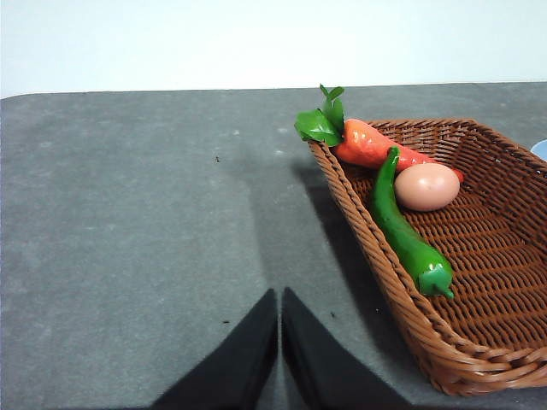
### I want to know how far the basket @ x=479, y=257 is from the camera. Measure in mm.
316 mm.

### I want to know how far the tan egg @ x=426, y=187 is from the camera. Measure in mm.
342 mm.

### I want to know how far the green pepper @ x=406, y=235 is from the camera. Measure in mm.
282 mm.

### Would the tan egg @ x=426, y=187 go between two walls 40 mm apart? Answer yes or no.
No.

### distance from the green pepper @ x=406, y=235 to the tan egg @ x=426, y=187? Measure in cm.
8.1 cm.

